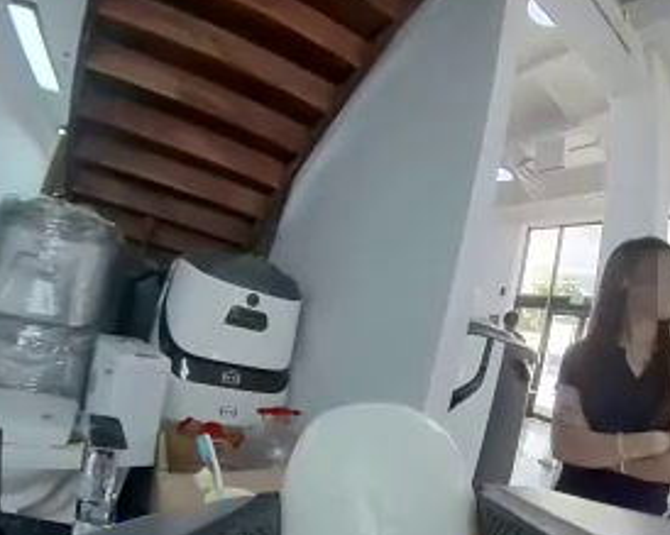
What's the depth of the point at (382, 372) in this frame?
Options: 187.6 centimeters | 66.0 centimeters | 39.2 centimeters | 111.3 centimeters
111.3 centimeters
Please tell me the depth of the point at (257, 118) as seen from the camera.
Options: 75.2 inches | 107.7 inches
75.2 inches
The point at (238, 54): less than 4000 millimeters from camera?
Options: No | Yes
Yes
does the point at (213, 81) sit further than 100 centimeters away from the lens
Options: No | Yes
Yes
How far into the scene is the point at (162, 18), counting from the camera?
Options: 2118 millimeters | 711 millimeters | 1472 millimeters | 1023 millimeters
1472 millimeters
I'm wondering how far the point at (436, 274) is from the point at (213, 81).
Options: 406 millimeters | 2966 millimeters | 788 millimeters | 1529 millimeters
1529 millimeters
